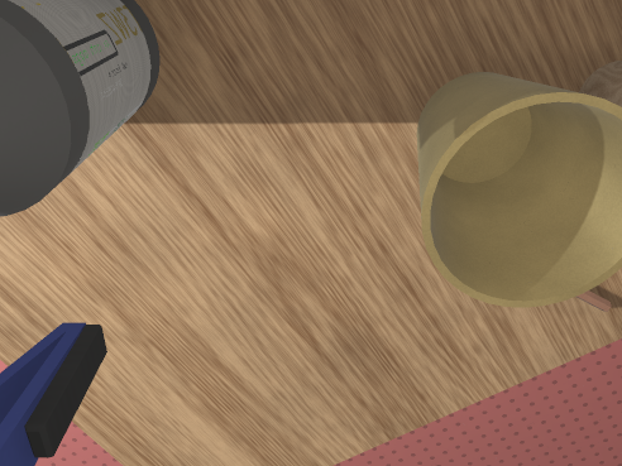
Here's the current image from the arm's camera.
Operator: Where along the depth axis is the point at [555, 331], counting from the camera?
Robot: Along the camera's viewing axis, the point at [555, 331] is 31.3 centimeters out.
Operator: What depth would a depth sensor at the camera report for the cup at pixel [532, 188]?
Robot: In camera coordinates, the cup at pixel [532, 188] has a depth of 24.3 centimeters.
Operator: Who's farther from the camera here, the bottle at pixel [23, 85] or the point at [482, 15]?
Robot: Given the bottle at pixel [23, 85] and the point at [482, 15], the farther one from the lens is the point at [482, 15].
Operator: How much distance separates the camera from the point at [410, 380]?
Robot: The camera sees the point at [410, 380] at a depth of 33.2 centimeters.
Operator: Hey, which is nearer the camera, the point at [49, 289] or the point at [559, 15]?
Robot: Comparing how far the point at [49, 289] and the point at [559, 15] are from the camera, the nearer is the point at [559, 15].
Operator: What's the depth to the point at [231, 41]?
Robot: The point at [231, 41] sits 23.9 centimeters from the camera.
Operator: Say the depth of the point at [282, 80].
Robot: Judging by eye, the point at [282, 80] is 24.7 centimeters from the camera.
